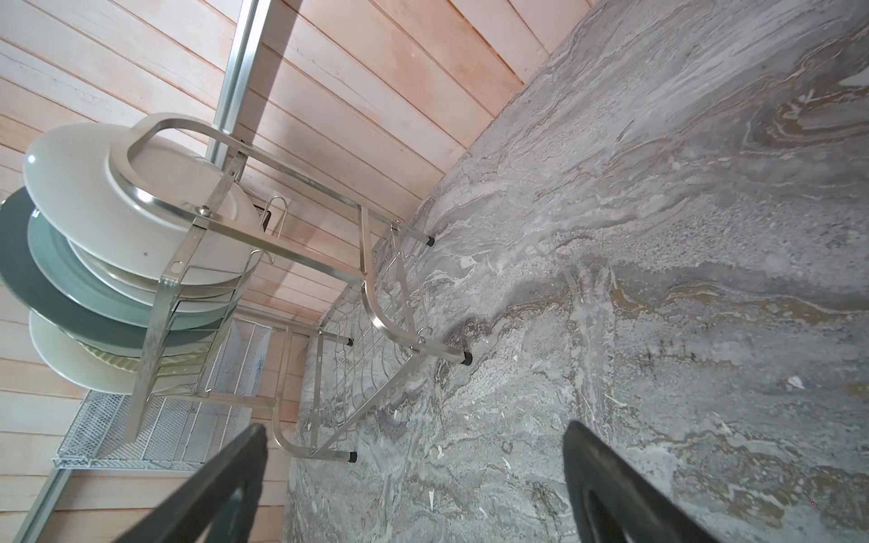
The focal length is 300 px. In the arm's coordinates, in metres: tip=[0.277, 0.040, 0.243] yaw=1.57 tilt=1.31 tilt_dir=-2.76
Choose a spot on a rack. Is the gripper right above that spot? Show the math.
Rack: pixel (366, 285)
Going straight down, the gripper lands at: (686, 474)
Error right in the picture ~ -0.189 m
Error up in the picture ~ 0.184 m
Picture right, in the arm's axes = (cos(yaw), sin(yaw)) = (cos(1.57), sin(1.57)) = (0.001, 1.000)
Picture up, in the arm's axes = (-sin(yaw), cos(yaw)) = (-1.000, 0.001)
Move = error right * picture right + error up * picture up = -0.189 * (0.001, 1.000) + 0.184 * (-1.000, 0.001) = (-0.184, -0.189) m
Goal = tip + move = (0.277, 0.040) + (-0.184, -0.189) = (0.093, -0.149) m
Distance to move = sqrt((-0.184)**2 + (-0.189)**2) = 0.264 m
Lined up (within 0.02 m)? 0.264 >= 0.02, so no
